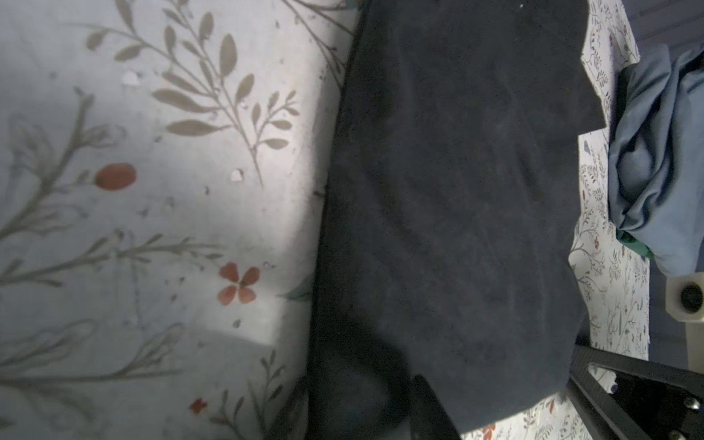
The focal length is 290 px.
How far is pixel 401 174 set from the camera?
4.18 inches

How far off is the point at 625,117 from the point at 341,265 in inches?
16.77

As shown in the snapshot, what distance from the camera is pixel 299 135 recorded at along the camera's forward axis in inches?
3.90

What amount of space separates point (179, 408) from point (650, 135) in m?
0.48

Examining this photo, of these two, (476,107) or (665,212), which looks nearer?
(476,107)

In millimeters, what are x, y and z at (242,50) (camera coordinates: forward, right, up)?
(89, -33, 48)

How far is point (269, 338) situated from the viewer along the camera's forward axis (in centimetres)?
9.0

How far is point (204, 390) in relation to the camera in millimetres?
79

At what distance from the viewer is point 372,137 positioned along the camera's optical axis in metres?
0.10

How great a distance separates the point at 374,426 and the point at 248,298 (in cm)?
5.8

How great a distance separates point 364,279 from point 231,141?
2.29 inches

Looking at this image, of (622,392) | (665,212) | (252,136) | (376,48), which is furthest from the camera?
(665,212)

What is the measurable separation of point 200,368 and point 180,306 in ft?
0.06

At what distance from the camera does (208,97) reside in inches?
3.26

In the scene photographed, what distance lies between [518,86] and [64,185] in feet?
0.62

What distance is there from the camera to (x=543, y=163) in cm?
16.3

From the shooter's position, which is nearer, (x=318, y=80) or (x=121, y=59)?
(x=121, y=59)

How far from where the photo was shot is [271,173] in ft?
0.30

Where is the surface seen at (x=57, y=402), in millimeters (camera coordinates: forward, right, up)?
(62, -63, -37)

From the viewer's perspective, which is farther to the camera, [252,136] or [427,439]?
[252,136]

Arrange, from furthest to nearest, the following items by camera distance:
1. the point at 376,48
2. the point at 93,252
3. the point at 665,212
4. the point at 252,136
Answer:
1. the point at 665,212
2. the point at 376,48
3. the point at 252,136
4. the point at 93,252

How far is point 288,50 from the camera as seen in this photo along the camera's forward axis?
0.10m

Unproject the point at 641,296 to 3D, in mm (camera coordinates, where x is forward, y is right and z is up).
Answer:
(458, 481, -119)
